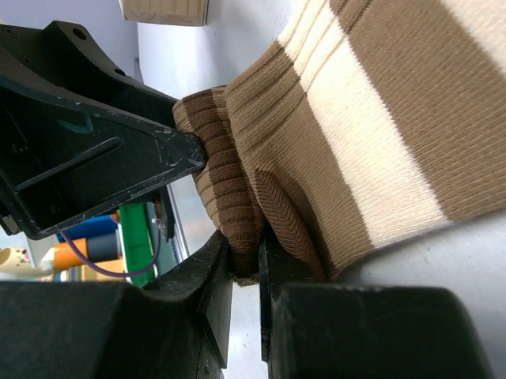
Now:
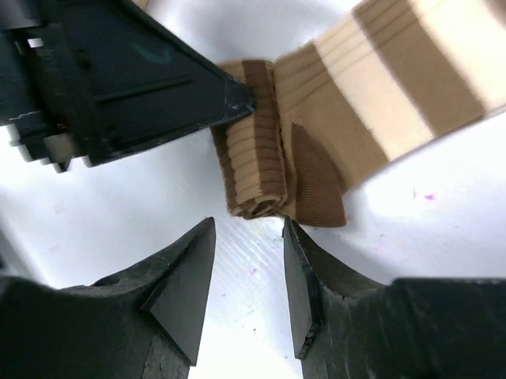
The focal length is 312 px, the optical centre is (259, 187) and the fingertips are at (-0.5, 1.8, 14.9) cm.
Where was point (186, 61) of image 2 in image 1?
[108, 125]
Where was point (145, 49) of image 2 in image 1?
[70, 122]
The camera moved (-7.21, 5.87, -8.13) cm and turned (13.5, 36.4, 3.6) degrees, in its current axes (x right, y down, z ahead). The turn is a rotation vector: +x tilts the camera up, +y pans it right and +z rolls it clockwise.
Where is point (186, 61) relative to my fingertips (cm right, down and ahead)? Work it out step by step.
Match in image 1: (108, 125)
Lens distortion: small
With the camera's turn undone = (108, 125) rotated by (-13.5, -36.4, -3.6) degrees = (-326, 209)
Shift in x = -326 - 186 = -512 px
Pixels from centre = -326 - 259 = -585 px
Depth = (focal length * move right - pixels from centre * move ahead) / shift = (312 * (-7.21) - (-585) * (-8.13)) / (-512) = (-2249.52 - 4756.05) / (-512) = -7005.57 / (-512) = 13.7 cm
Right of the camera = (x - centre x) * depth / focal length = (186 - 259) * 13.7 / 312 = -3.2 cm
Down from the camera = (y - centre y) * depth / focal length = (61 - 187) * 13.7 / 312 = -5.5 cm
From the fingertips = (right, down, depth) - fingertips = (-3.2, -5.5, 13.7) - (-0.5, 1.8, 14.9) = (-2.7, -7.3, -1.2) cm
Between the fingers? no
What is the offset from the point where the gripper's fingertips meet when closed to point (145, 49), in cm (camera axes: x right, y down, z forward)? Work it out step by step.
Match in image 1: (70, 122)
Lens distortion: small
With the camera's turn undone = (70, 122) rotated by (-13.5, -36.4, -3.6) degrees = (-483, 205)
Shift in x = -483 - 145 = -628 px
Pixels from centre = -483 - 259 = -742 px
Depth = (focal length * move right - pixels from centre * move ahead) / shift = (312 * (-7.21) - (-742) * (-8.13)) / (-628) = (-2249.52 - 6032.46) / (-628) = -8281.98 / (-628) = 13.2 cm
Right of the camera = (x - centre x) * depth / focal length = (145 - 259) * 13.2 / 312 = -4.8 cm
Down from the camera = (y - centre y) * depth / focal length = (49 - 187) * 13.2 / 312 = -5.8 cm
From the fingertips = (right, down, depth) - fingertips = (-4.8, -5.8, 13.2) - (-0.5, 1.8, 14.9) = (-4.3, -7.6, -1.7) cm
Between the fingers? no
